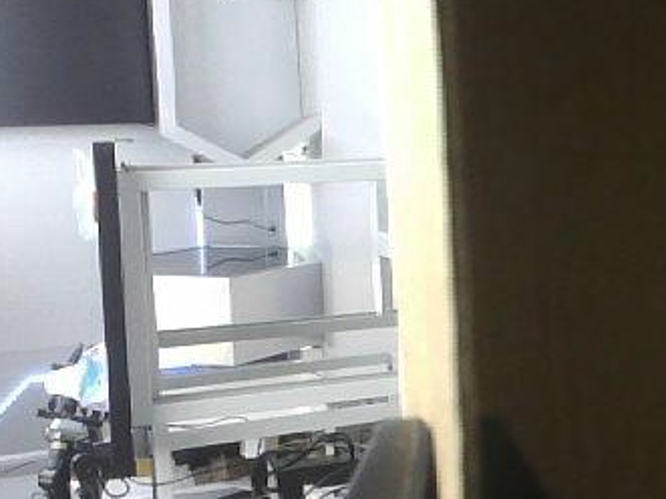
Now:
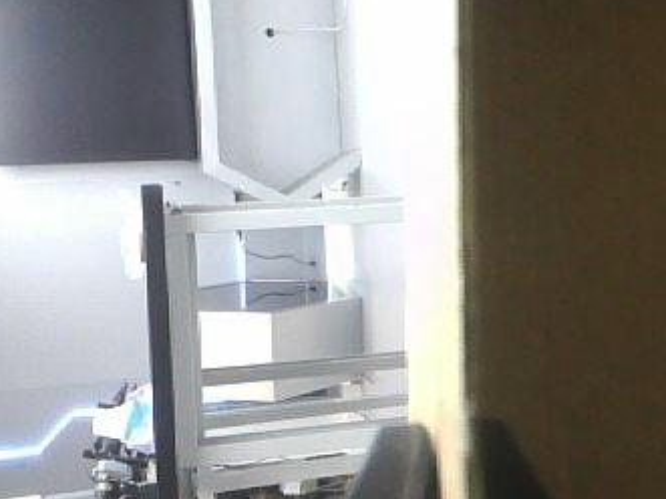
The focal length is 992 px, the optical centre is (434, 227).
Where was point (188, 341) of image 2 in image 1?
[142, 299]
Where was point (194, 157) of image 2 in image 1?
[151, 121]
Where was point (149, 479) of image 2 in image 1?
[105, 439]
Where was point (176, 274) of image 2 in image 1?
[129, 232]
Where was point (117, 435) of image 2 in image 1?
[72, 394]
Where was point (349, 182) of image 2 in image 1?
[309, 146]
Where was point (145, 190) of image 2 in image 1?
[97, 147]
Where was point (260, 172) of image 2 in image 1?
[219, 136]
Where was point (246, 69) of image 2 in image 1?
[204, 31]
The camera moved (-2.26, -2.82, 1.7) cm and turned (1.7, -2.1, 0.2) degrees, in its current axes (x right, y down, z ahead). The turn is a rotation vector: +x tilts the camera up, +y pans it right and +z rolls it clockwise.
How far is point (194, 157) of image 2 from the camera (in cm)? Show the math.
Same point in image 1: (151, 121)
Lens distortion: small
Corrected for the turn = (151, 121) rotated by (-1.7, 2.1, -0.2) degrees = (190, 152)
Disparity in y = 152 - 157 = -5 px, too small to triangulate
Estimated depth ≈ 590.1 cm
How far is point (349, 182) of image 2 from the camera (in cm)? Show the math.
Same point in image 1: (309, 146)
Lens distortion: small
Corrected for the turn = (309, 146) rotated by (-1.7, 2.1, -0.2) degrees = (346, 176)
Disparity in y = 176 - 182 = -6 px, too small to triangulate
Estimated depth ≈ 598.7 cm
